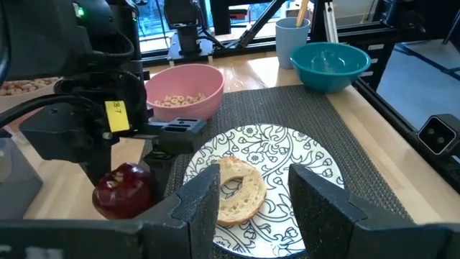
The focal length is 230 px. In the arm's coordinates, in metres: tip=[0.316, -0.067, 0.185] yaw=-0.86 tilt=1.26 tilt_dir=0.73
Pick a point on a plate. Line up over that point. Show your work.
Plate: at (287, 155)
Going straight down, the gripper lands: below the image
Gap right in the image ≈ 0.064 m
Gap up in the image ≈ 0.186 m
Image right, in the arm's axes = (cos(yaw), sin(yaw)) = (cos(-0.86), sin(-0.86)) = (0.652, -0.758)
Image up, in the arm's axes = (-sin(yaw), cos(yaw)) = (0.758, 0.652)
Move = gap right × image right + gap up × image up = 0.064 × (0.652, -0.758) + 0.186 × (0.758, 0.652) = (0.183, 0.073) m
New position = tip + move = (0.316, -0.067) + (0.183, 0.073) = (0.499, 0.006) m
Length of the move = √(0.183² + 0.073²) = 0.197 m
Lined up before moving (within 0.02 m)? 0.197 ≥ 0.02, so no
